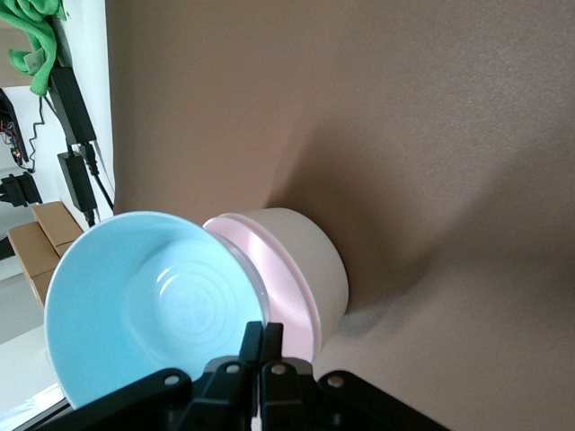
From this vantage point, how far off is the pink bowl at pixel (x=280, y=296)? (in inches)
approx. 9.1 inches
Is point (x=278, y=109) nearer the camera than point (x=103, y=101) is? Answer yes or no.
yes
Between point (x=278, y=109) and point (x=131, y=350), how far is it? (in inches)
approx. 7.1 inches
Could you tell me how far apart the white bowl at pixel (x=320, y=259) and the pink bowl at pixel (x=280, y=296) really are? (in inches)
approx. 1.5 inches
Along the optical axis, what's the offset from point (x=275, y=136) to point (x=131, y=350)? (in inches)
approx. -1.8 inches
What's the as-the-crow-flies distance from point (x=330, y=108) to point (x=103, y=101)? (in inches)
approx. 15.6 inches
